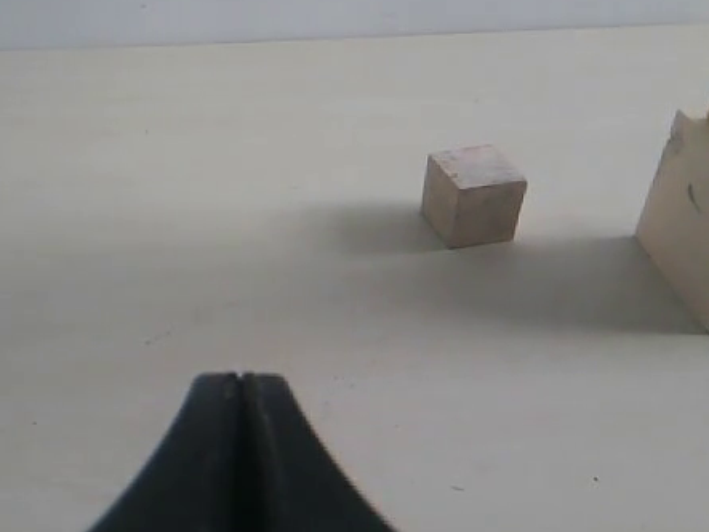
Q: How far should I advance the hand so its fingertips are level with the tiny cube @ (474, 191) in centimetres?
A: About 29.4 centimetres.
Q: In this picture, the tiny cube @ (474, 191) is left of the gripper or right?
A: The answer is right.
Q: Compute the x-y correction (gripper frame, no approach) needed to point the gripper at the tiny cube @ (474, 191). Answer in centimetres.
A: Move the gripper 12.2 centimetres right and 5.9 centimetres down.
